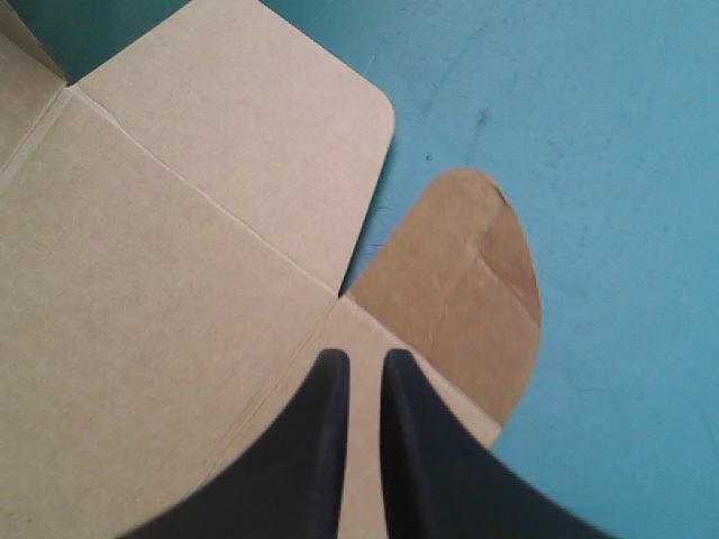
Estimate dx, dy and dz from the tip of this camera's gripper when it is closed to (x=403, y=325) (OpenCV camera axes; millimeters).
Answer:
(23, 11, 169)

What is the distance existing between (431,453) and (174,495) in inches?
8.70

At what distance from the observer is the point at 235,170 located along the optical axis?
0.995 feet

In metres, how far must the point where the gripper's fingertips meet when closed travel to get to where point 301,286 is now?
0.17

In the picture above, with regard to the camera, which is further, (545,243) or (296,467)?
(545,243)

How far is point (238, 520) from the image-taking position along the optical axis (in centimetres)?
6.1

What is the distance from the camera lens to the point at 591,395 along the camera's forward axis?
0.923 feet

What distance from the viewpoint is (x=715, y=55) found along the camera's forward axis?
30.5 centimetres

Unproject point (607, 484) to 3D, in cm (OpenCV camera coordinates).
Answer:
(12.2, 11.8, 27.4)

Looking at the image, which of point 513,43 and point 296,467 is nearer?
point 296,467

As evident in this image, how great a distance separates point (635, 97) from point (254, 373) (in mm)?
250

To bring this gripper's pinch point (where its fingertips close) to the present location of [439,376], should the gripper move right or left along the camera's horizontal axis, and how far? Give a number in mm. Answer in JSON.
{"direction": "right", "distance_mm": 41}

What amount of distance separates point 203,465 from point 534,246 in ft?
0.65

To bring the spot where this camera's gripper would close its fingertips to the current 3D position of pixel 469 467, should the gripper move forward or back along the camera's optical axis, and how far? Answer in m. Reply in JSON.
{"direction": "back", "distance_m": 0.047}

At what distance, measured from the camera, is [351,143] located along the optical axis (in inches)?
12.22

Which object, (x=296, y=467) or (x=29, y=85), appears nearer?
(x=296, y=467)

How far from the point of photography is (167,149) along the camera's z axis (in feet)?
1.00

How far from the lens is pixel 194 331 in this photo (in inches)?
11.03

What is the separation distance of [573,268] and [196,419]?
0.673ft

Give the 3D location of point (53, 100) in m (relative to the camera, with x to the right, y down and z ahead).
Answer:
(-0.168, -0.079, 0.309)

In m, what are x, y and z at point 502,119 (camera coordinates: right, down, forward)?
(0.080, -0.068, 0.308)

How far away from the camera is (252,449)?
8.0 centimetres

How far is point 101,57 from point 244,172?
0.11 metres

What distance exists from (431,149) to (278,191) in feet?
0.29

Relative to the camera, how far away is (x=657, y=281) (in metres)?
0.29
